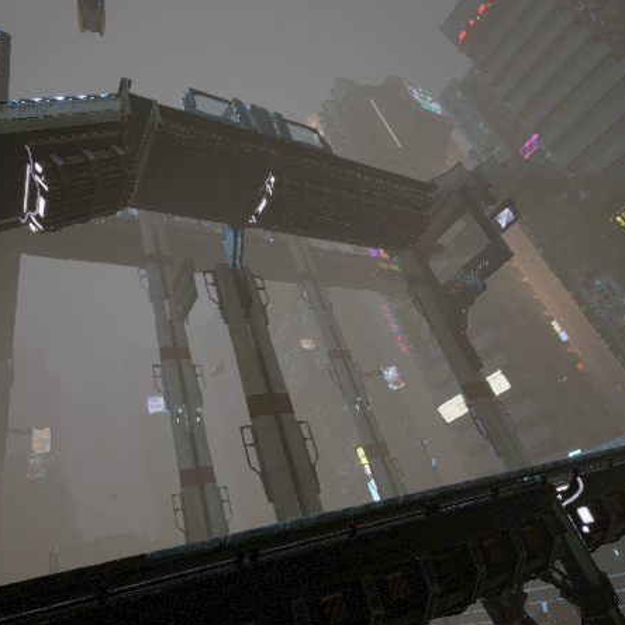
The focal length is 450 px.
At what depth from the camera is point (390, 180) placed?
2772 centimetres

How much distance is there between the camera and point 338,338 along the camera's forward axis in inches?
1663

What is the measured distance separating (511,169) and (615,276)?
14.6 metres

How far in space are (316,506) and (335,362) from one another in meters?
21.6

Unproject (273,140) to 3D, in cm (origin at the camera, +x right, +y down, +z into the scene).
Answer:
(-201, -855, 2250)

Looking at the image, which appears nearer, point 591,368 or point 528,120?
point 528,120

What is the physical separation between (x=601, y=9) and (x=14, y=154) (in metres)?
57.9

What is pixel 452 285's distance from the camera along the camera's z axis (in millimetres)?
32976

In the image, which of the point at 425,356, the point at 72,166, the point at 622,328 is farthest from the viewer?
the point at 425,356

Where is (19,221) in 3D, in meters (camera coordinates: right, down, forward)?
(-12.72, -3.94, 18.54)

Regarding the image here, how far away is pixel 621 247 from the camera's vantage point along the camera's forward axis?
153 feet

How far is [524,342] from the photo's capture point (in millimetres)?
58433

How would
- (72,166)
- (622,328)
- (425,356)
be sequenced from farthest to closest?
(425,356) → (622,328) → (72,166)

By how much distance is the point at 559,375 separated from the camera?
191 ft

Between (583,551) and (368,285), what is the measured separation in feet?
162

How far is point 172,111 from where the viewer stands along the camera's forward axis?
19.5m

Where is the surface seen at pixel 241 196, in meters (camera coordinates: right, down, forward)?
(-3.85, -6.15, 23.78)

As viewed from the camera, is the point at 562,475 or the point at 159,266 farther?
the point at 159,266

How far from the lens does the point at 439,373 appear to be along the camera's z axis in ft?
201

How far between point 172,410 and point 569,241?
1689 inches

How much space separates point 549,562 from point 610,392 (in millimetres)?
72209

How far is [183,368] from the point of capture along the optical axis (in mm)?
31667
